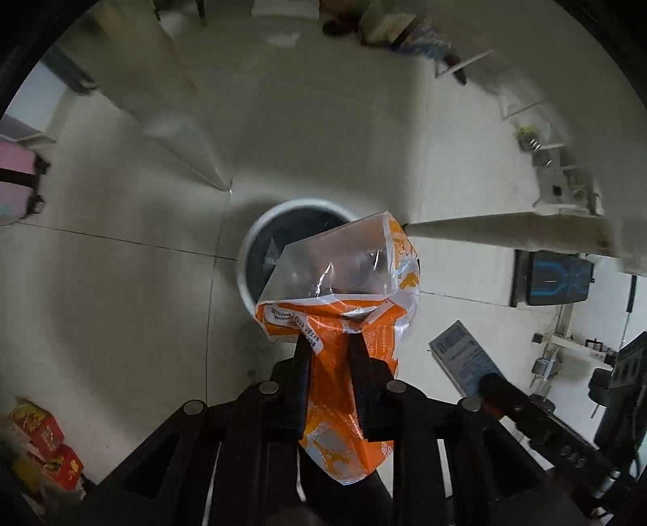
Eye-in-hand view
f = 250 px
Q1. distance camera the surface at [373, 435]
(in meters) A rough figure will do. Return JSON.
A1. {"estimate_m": 0.08}

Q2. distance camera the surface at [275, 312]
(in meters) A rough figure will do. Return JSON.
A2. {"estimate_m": 0.14}

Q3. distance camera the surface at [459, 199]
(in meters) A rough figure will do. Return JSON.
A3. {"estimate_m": 0.83}

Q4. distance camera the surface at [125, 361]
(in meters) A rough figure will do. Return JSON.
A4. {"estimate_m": 0.57}

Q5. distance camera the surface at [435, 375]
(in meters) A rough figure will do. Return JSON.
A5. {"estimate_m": 0.93}

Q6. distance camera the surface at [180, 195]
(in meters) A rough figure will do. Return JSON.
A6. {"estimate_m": 0.58}

